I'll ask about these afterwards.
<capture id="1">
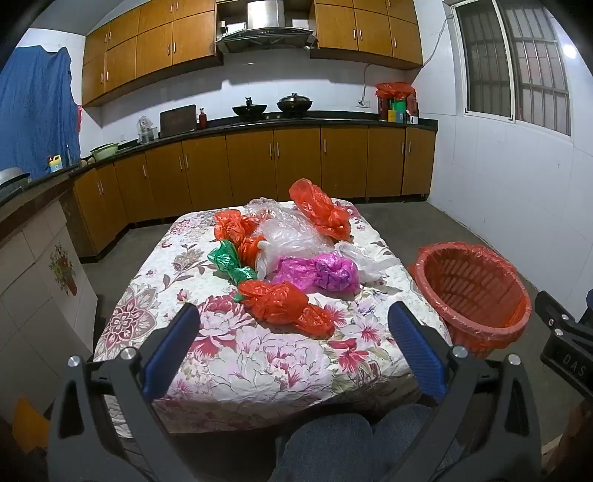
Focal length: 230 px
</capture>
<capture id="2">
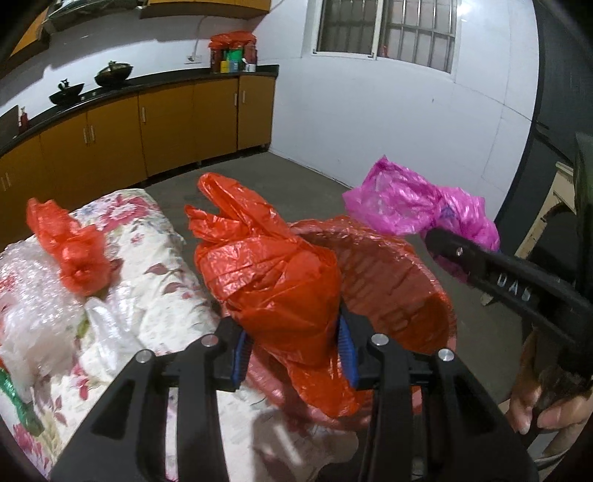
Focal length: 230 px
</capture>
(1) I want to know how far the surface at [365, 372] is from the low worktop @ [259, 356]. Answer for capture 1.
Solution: about 13 cm
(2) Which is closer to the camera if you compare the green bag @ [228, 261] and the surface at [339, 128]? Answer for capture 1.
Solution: the green bag @ [228, 261]
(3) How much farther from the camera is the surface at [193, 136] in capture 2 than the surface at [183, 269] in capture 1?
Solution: 103 cm
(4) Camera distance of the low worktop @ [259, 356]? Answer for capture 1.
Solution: about 26 cm
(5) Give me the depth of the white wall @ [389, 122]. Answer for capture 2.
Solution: about 119 cm
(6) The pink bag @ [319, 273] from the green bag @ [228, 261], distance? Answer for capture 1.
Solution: about 16 cm
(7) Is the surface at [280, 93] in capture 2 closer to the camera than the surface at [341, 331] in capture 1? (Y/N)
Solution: N
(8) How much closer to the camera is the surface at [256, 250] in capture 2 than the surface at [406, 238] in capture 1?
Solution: 139 cm
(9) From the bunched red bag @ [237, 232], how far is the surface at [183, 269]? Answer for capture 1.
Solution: about 15 cm
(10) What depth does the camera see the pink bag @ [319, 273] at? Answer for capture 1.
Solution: about 35 cm
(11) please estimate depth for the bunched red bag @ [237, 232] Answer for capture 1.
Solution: about 40 cm
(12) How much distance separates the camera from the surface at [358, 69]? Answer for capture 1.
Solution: about 184 cm
